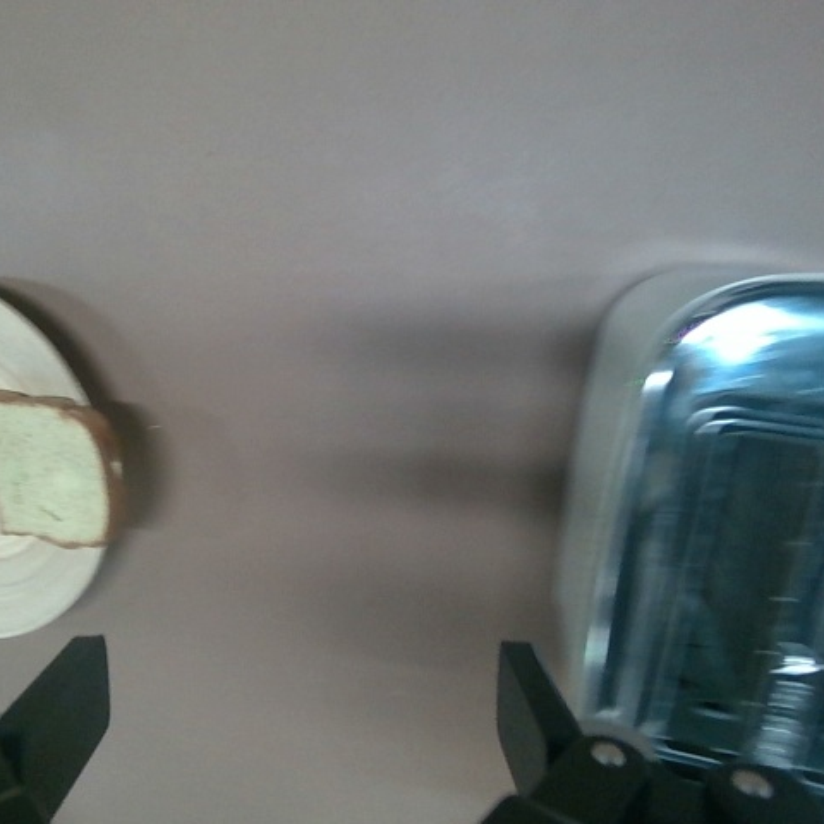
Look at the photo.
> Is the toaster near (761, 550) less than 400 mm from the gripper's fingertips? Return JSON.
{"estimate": true}
